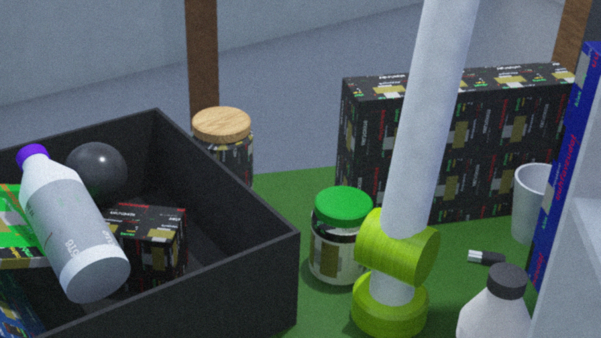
Compute the norm of the vector from the jar at <337, 234> to the bottle at <70, 228>.
1: 46.7 cm
2: 27.2 cm
=> 2
Depth of the point at <381, 159> from the viewer?
1: 35.4 cm
2: 23.1 cm
3: 83.4 cm
4: 54.3 cm
=> 3
Please tell me the depth of the ball at <99, 170> as seen from the camera.
1: 139.4 cm
2: 259.3 cm
3: 482.4 cm
4: 74.9 cm
=> 4
Looking at this photo, what's the depth of the plug at <486, 257>?
1: 378.8 cm
2: 83.9 cm
3: 178.3 cm
4: 804.8 cm
=> 2
Where along the depth axis is the bottle at <70, 228>, counting from the camera?
1: 64.0 cm
2: 42.6 cm
=> 1
